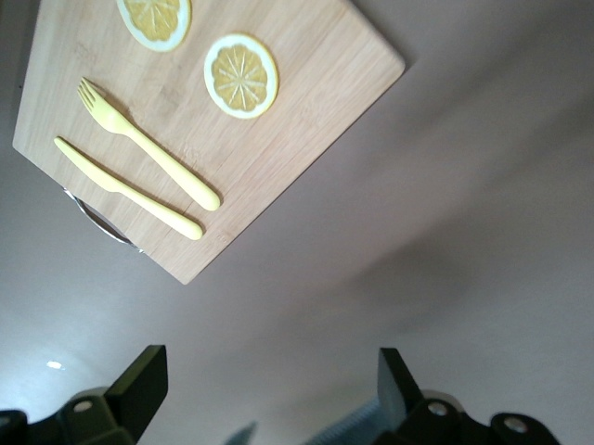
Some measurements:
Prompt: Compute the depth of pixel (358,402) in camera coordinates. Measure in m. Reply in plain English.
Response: In this image, the depth of pixel (358,402) is roughly 0.47 meters.

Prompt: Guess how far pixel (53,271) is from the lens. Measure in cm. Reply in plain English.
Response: The z-distance from the camera to pixel (53,271) is 52 centimeters.

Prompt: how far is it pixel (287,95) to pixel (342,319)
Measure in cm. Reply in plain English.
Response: Measured in 3D, the distance from pixel (287,95) to pixel (342,319) is 24 centimeters.

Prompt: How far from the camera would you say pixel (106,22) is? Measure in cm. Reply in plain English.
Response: The distance between the lens and pixel (106,22) is 28 centimeters.

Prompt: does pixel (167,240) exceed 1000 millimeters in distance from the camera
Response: no

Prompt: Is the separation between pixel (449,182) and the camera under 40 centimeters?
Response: yes

